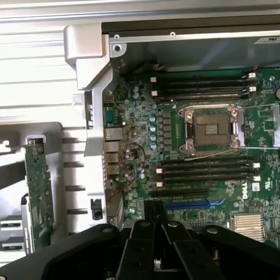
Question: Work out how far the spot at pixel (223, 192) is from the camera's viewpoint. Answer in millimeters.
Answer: Depth: 363 mm.

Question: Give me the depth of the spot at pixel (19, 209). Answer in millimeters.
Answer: Around 369 mm.

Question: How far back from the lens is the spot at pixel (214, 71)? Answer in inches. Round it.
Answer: Estimated at 14 in.

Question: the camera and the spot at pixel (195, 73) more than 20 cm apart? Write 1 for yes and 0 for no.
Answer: 1

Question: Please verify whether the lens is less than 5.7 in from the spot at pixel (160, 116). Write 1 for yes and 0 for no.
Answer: 0

